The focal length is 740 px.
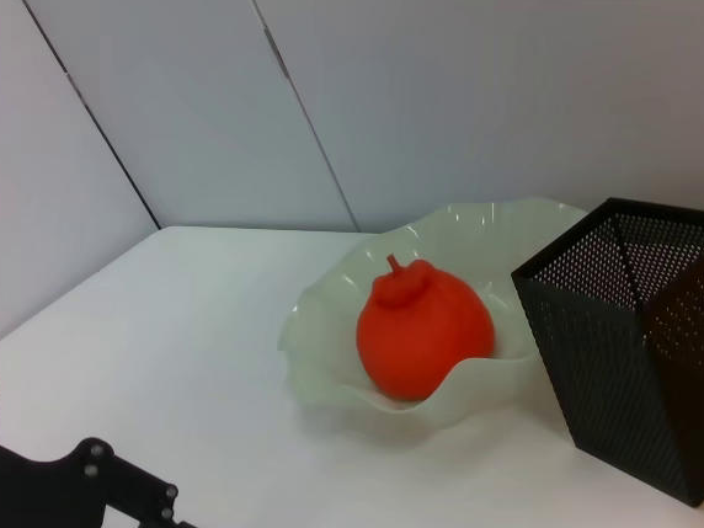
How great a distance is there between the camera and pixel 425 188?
665 mm

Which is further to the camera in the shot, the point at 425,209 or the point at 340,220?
the point at 340,220

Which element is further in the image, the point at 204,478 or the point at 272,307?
the point at 272,307

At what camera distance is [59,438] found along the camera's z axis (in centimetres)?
62.5

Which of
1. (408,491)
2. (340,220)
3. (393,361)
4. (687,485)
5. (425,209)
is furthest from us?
(340,220)

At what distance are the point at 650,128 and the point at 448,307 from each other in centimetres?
19.2

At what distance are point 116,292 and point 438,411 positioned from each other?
567mm

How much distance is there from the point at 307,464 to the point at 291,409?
6.4 centimetres

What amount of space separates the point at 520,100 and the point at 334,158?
221mm

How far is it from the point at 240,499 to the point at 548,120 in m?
0.34

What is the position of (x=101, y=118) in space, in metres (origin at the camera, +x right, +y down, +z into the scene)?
(-0.323, -0.188, 0.962)

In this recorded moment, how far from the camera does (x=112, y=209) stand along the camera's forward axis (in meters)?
1.00

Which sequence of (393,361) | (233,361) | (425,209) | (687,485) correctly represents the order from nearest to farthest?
(687,485), (393,361), (233,361), (425,209)

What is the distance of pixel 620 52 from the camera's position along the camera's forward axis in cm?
48.7

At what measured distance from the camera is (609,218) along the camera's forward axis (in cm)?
37.1

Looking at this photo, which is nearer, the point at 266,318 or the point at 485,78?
the point at 485,78

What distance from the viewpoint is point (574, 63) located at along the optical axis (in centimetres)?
51.0

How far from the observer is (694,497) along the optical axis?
0.33 m

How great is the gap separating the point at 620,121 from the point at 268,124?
0.36 meters

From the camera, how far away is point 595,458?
1.250 ft

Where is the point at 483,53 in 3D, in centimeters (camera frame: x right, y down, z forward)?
(9.6, -15.4, 54.5)

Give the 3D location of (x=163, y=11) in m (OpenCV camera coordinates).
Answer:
(-0.189, -0.253, 0.747)

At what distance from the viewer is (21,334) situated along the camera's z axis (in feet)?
2.89
